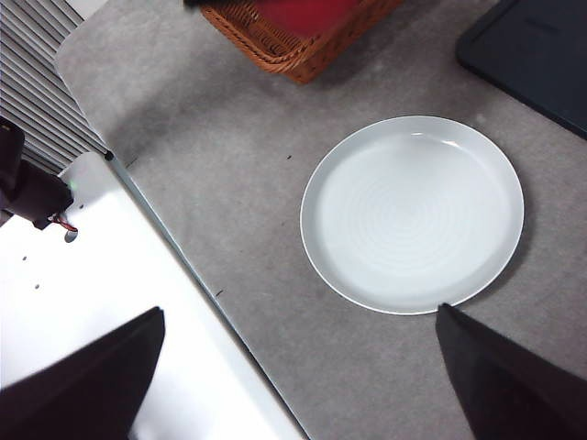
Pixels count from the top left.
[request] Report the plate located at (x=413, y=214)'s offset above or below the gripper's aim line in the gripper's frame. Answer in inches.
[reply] Go 2 in down.
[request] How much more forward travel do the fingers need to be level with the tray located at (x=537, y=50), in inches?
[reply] Around 12 in forward.
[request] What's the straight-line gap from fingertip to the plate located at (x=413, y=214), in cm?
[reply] About 27 cm straight-line.
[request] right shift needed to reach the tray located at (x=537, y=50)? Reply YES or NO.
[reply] YES
